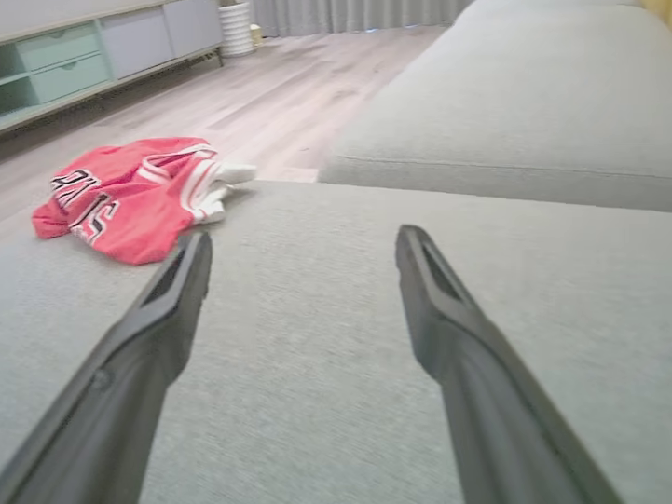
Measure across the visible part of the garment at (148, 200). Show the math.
Real span ≈ 21.7 cm
Edges: (33, 221), (231, 186)
Apparent span = √((231 − 33)² + (221 − 186)²) = 201 px
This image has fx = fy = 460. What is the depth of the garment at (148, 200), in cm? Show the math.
Depth = focal length × real span / apparent span = 460 × 21.7 / 201 = 49.7 cm
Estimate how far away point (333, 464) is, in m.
0.211
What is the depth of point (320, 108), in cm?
201.1
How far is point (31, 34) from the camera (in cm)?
204.2
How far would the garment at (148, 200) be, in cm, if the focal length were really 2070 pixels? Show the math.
Depth = focal length × real span / apparent span = 2070 × 21.7 / 201 = 223.5 cm
